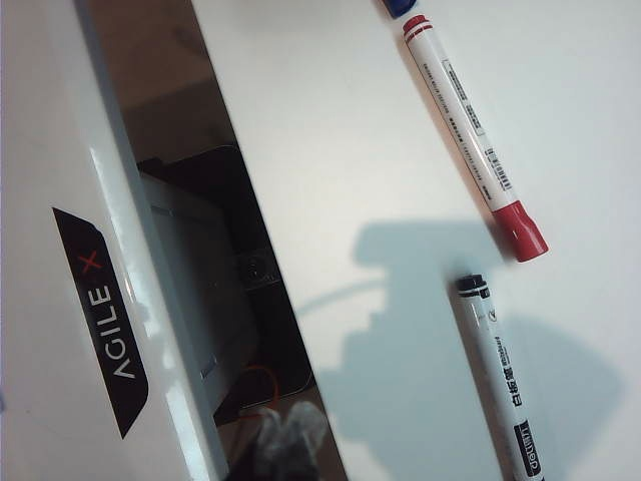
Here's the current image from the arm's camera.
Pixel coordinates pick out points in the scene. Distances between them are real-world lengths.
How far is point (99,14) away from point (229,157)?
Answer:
56.6 cm
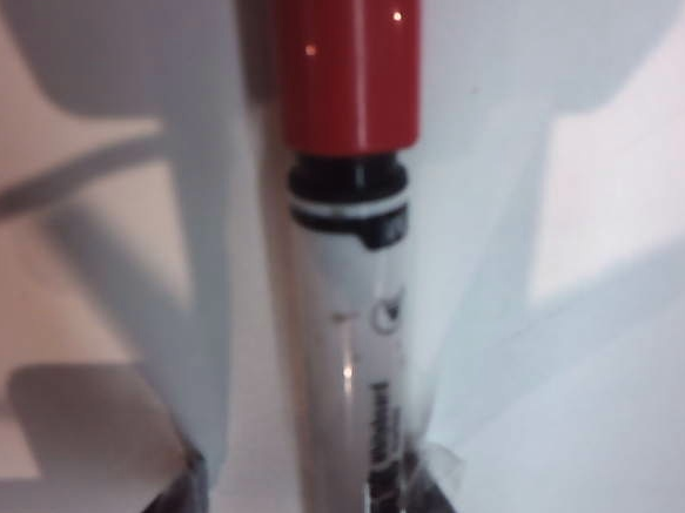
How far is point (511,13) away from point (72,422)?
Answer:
9.4 cm
